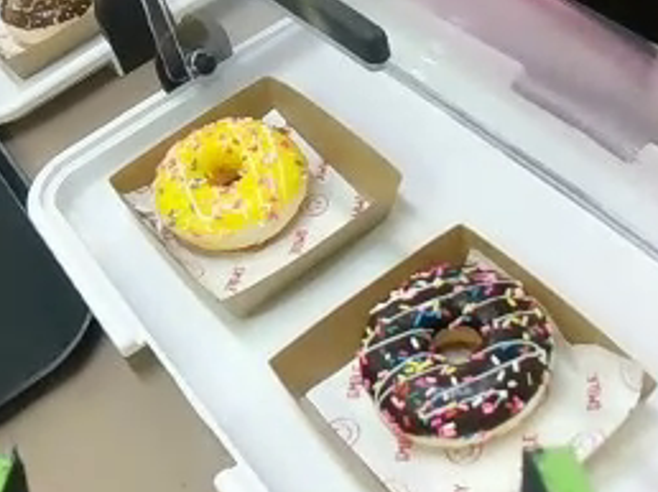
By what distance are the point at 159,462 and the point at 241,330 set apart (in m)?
0.087

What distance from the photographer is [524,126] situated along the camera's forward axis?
334 millimetres

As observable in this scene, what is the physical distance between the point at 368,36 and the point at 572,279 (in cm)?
21.0

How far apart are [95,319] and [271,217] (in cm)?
12.4

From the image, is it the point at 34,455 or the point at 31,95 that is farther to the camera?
the point at 31,95

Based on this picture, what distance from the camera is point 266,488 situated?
0.417 meters

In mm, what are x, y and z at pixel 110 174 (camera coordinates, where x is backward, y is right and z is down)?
(-569, -138, -45)

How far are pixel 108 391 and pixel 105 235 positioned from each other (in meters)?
0.111

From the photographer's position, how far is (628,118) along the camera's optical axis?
330mm

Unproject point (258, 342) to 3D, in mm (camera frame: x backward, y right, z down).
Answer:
(-501, -38, 53)

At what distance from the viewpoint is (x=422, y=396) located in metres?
0.419

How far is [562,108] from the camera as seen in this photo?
0.334 metres

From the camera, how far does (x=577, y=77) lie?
1.138 feet

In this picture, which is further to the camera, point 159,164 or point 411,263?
point 159,164

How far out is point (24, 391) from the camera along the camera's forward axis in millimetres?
506

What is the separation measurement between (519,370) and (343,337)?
9.9 cm

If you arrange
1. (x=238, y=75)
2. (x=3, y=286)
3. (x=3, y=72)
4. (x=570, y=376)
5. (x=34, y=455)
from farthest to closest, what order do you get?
(x=3, y=72), (x=238, y=75), (x=3, y=286), (x=34, y=455), (x=570, y=376)

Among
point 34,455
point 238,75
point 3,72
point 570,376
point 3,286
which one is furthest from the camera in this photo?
point 3,72

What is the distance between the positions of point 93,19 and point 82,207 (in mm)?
207

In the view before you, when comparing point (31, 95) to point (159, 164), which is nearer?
point (159, 164)

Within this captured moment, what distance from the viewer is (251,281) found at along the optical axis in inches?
20.73

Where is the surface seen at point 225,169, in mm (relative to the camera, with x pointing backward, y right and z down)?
(-559, -63, -47)

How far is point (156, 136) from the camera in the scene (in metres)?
0.620
